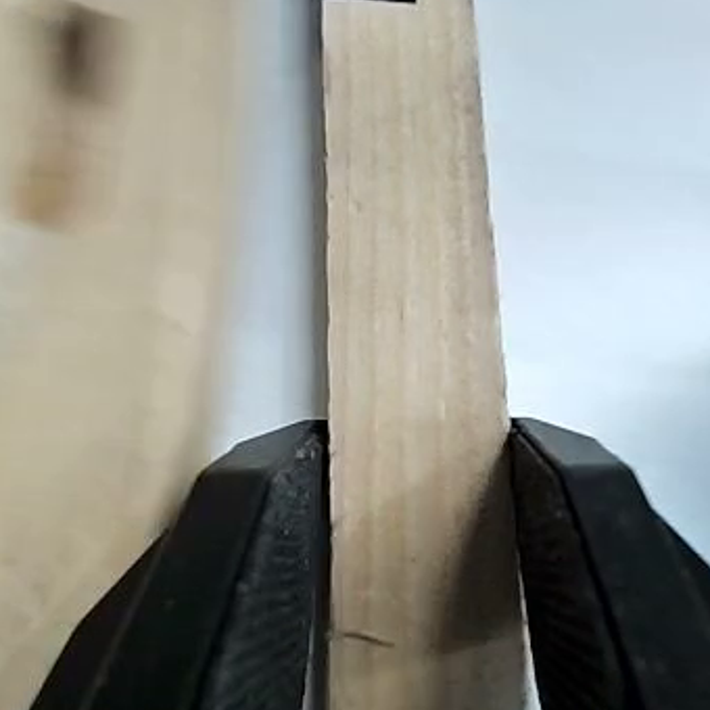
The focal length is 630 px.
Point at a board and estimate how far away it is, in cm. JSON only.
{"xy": [427, 654], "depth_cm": 8.4}
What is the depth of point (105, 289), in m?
0.09
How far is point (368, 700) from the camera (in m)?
0.08
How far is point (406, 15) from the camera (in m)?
0.12
